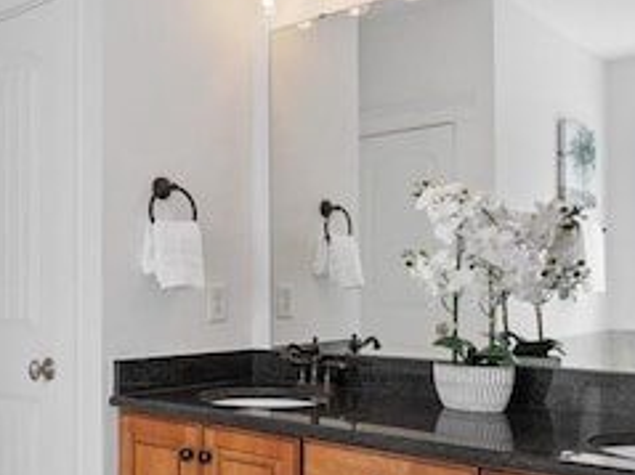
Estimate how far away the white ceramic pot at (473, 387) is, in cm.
198.6
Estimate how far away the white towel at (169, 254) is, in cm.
235.4
